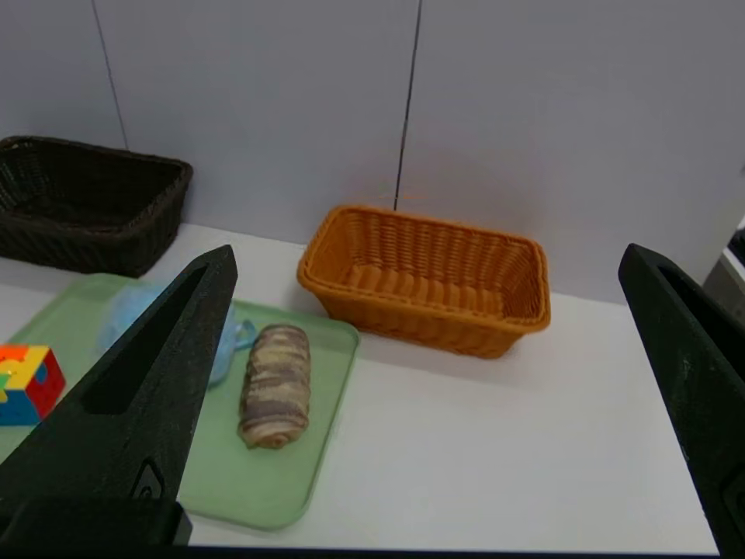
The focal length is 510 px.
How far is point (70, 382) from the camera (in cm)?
52.9
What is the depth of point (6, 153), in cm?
72.0
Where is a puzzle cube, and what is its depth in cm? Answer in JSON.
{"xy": [11, 387], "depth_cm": 45.0}
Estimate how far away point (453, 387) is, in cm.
57.6
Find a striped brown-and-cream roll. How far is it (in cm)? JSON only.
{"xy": [276, 375], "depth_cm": 50.8}
